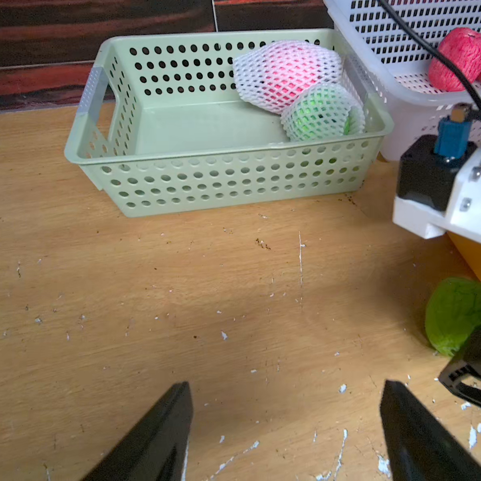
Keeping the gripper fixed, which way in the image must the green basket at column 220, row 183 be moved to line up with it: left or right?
right
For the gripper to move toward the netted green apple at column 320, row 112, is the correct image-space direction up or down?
up
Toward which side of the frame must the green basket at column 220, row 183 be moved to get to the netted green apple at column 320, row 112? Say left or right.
right
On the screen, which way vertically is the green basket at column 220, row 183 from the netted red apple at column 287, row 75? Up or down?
down
